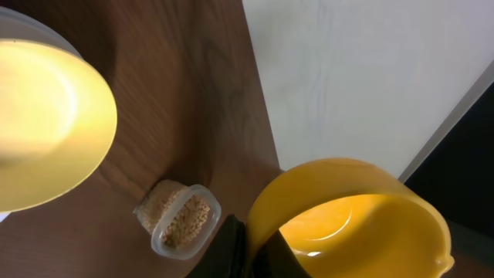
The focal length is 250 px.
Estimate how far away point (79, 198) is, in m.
0.310
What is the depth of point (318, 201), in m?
0.076
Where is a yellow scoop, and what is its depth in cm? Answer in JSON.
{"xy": [360, 228], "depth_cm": 11.6}
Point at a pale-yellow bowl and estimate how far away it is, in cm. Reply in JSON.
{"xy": [57, 101], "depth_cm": 20.6}
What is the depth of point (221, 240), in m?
0.072
